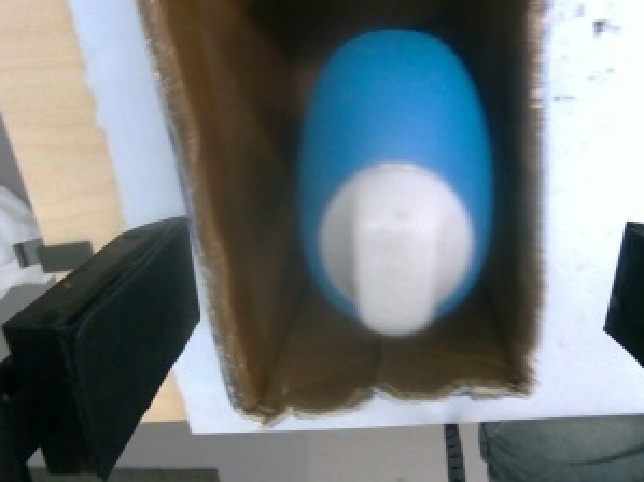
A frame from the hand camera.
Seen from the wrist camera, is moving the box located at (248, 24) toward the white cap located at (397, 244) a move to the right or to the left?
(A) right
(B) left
A
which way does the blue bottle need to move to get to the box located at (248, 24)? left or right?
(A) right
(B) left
B
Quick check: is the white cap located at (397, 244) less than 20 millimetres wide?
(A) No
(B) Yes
A
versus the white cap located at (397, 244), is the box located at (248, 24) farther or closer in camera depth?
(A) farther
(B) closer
A
